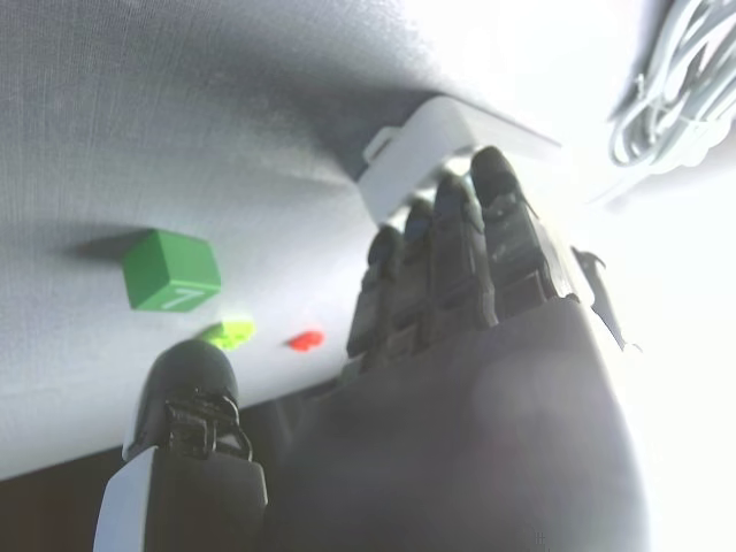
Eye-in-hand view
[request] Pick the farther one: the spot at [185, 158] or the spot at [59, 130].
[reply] the spot at [185, 158]
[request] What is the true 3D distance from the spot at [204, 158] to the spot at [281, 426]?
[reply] 28.7 inches
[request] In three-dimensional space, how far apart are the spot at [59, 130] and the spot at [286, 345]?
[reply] 14.1 inches
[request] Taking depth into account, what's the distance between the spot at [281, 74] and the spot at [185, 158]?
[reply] 2.0 inches
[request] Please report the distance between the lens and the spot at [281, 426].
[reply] 30.5 inches
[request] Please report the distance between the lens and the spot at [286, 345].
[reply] 17.7 inches
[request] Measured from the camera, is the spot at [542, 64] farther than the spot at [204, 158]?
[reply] yes
